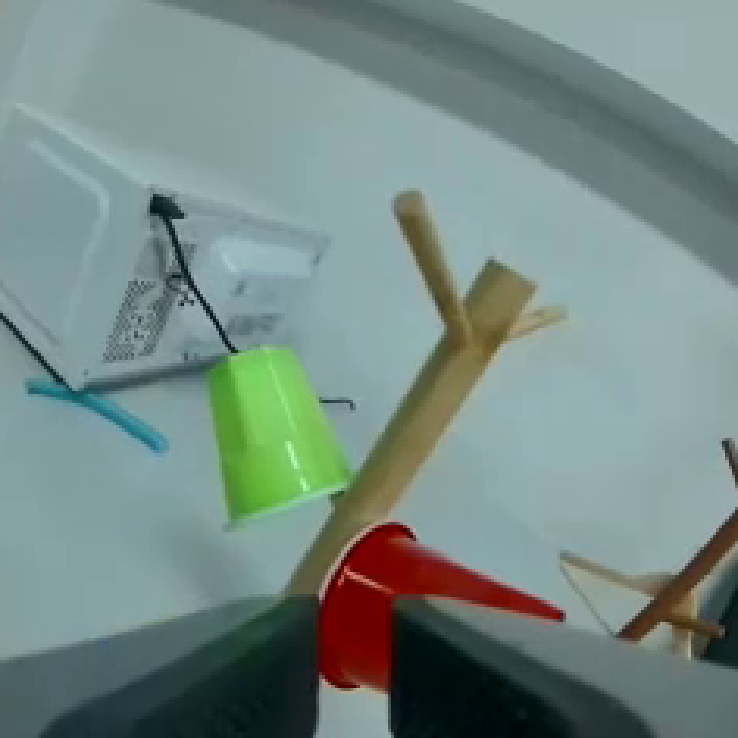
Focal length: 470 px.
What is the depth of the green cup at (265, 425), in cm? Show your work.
Physical size ~ 7.7 cm
Edges: (241, 351), (293, 506)
Apparent size = sqrt((293 - 241)**2 + (506 - 351)**2) = 163 px
Distance = focal length * physical size / apparent size = 470 * 7.7 / 163 = 22.2 cm
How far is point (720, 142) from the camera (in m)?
0.613
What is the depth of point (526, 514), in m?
0.899
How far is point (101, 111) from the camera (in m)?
1.199
